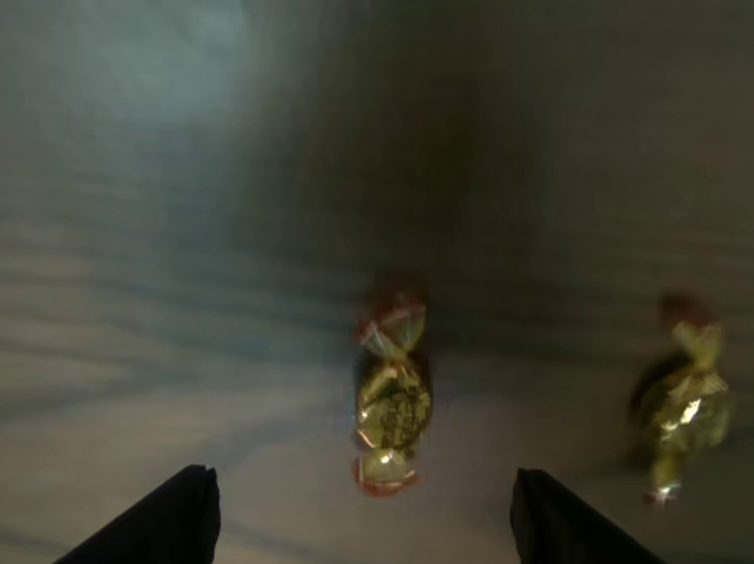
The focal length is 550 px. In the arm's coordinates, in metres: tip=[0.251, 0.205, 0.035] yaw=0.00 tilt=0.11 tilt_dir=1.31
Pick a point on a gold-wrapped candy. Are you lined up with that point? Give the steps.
Gold-wrapped candy: pixel (686, 398)
Spot straight below the gripper: (371, 368)
Error right in the picture ≈ 0.084 m
Error up in the picture ≈ -0.010 m
Picture right, in the arm's axes = (cos(yaw), sin(yaw)) = (cos(0.00), sin(0.00)) = (1.000, 0.000)
Picture up, in the arm's axes = (-sin(yaw), cos(yaw)) = (0.000, 1.000)
Move = error right × picture right + error up × picture up = 0.084 × (1.000, 0.000) + (-0.010) × (0.000, 1.000) = (0.084, -0.010) m
New position = tip + move = (0.251, 0.205) + (0.084, -0.010) = (0.335, 0.195) m
Length of the move = √(0.084² + (-0.010)²) = 0.085 m
Lined up (within 0.02 m)? 0.085 ≥ 0.02, so no
